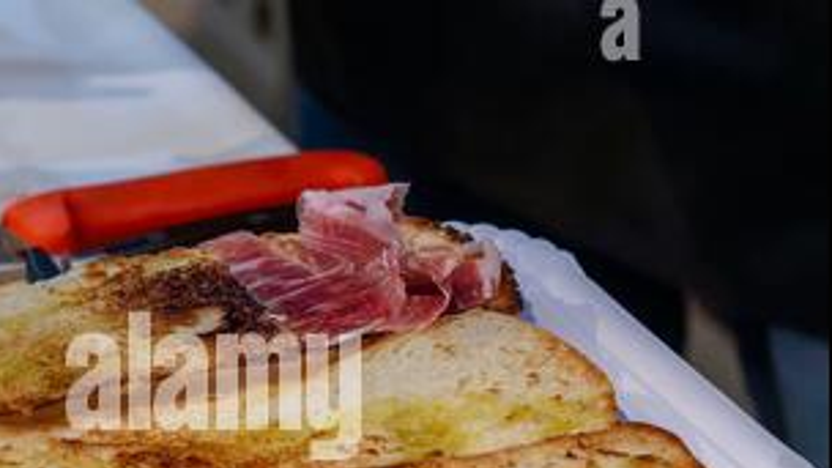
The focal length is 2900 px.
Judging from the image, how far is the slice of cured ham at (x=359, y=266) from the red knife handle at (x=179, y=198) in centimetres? Around 10 cm.
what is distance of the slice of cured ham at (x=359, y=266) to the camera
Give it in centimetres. Depth: 86 cm.
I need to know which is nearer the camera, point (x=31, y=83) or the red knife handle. The red knife handle is closer to the camera.
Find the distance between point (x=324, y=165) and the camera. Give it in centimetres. Point (x=324, y=165) sits about 97 cm away.
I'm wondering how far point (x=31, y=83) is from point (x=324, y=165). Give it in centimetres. Straight line: 21 cm.
